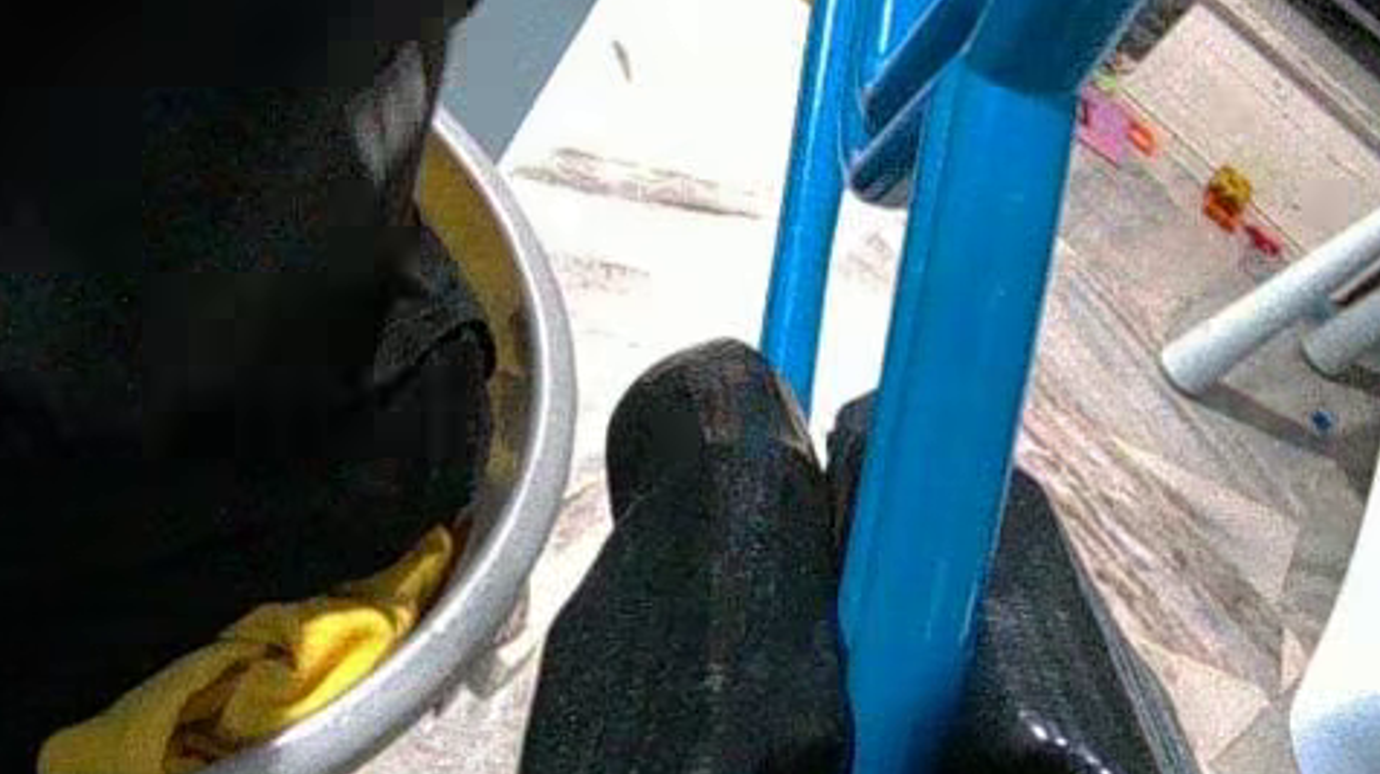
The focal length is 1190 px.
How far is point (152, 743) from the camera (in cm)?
23.1
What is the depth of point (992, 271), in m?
0.061
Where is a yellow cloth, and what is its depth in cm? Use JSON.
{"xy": [282, 659], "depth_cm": 25.3}
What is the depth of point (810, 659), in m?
0.062
